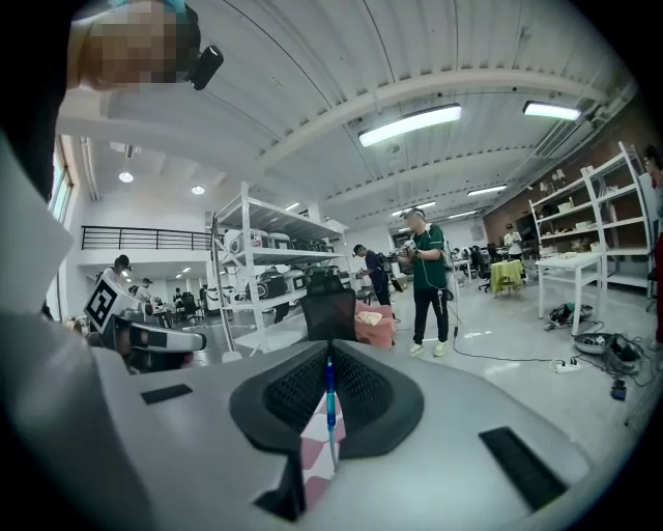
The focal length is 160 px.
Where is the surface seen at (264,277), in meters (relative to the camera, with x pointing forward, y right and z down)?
(1.393, -0.619, 0.124)

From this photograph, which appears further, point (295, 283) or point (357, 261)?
point (357, 261)

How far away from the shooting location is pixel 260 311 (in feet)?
3.515

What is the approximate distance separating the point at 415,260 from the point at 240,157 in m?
2.553

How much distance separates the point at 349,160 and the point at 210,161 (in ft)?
6.705

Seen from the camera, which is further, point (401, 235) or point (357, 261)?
point (357, 261)

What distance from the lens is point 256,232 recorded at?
133.0 centimetres

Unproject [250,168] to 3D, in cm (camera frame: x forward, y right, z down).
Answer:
(179.9, -110.0, -130.2)

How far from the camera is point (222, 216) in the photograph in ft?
4.463

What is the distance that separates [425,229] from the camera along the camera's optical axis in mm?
1566

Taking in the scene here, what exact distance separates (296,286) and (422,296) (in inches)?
57.37

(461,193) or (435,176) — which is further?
(461,193)

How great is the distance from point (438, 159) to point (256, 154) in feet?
10.469

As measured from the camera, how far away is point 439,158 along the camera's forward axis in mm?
2290

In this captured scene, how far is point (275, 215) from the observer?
1530mm

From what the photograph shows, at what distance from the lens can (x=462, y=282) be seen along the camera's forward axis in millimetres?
4129

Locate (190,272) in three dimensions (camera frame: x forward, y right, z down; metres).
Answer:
(5.355, -6.020, 0.345)

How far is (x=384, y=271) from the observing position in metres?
2.742

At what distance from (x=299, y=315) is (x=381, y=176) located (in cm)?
308.6

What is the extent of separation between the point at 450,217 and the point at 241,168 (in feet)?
19.023

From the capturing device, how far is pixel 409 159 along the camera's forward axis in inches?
93.10

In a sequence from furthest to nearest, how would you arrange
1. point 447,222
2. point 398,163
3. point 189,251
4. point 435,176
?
point 189,251
point 447,222
point 435,176
point 398,163

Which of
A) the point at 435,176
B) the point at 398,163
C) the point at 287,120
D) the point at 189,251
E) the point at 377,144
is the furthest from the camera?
the point at 189,251
